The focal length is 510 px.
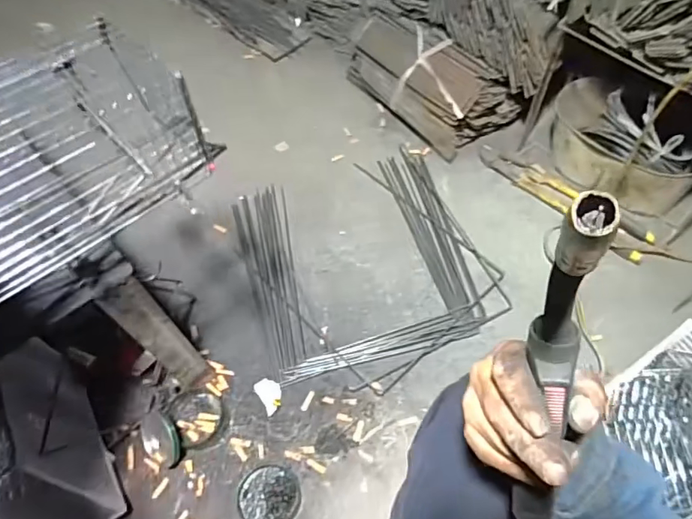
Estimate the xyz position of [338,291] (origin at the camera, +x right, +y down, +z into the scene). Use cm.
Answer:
(-1.1, 6.5, 104.0)

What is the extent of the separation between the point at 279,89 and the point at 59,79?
0.866 m

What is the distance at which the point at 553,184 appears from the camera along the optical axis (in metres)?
1.095

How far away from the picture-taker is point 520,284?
3.278 feet

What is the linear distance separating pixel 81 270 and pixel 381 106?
0.856 meters

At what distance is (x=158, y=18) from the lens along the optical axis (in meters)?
1.539

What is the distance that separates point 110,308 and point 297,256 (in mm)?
490

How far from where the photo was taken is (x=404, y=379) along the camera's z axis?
35.98 inches

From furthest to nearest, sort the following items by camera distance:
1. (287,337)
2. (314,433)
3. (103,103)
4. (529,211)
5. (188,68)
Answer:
(188,68) > (529,211) > (287,337) > (314,433) > (103,103)

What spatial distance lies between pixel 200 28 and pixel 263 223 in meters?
0.694

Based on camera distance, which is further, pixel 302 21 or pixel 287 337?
pixel 302 21

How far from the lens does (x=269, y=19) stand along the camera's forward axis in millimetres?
1461

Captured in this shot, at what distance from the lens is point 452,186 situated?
3.733ft

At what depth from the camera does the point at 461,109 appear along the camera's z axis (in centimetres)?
106.6

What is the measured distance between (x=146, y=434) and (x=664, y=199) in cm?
108.4

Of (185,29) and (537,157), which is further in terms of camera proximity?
(185,29)

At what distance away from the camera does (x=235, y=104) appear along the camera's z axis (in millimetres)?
1314

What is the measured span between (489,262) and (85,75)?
75.9 centimetres

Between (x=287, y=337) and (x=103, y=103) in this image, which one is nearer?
(x=103, y=103)

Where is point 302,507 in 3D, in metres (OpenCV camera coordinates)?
(-0.069, 0.400, 0.821)

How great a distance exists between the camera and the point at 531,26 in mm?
991

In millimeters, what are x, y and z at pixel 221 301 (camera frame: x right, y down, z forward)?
(-239, 83, 1037)

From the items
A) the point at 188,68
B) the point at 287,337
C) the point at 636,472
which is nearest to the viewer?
the point at 636,472
